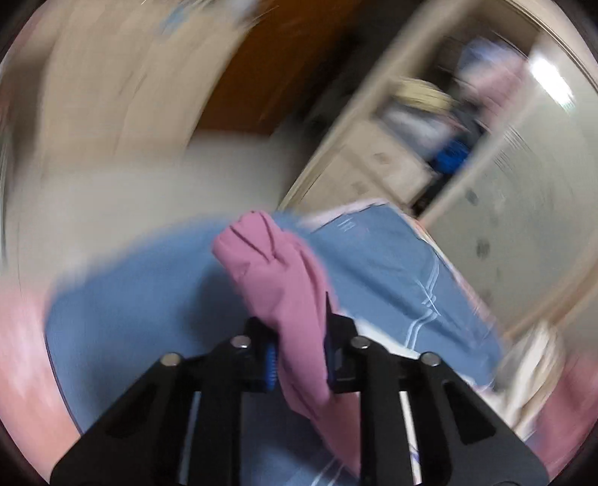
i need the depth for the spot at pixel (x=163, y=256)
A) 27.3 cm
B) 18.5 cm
B)
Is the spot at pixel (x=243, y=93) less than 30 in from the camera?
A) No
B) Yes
A)
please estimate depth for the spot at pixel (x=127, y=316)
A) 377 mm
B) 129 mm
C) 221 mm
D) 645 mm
B)
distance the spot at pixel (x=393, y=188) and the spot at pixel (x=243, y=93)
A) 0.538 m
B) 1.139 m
B)
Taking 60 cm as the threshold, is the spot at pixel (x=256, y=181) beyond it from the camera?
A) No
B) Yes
B)
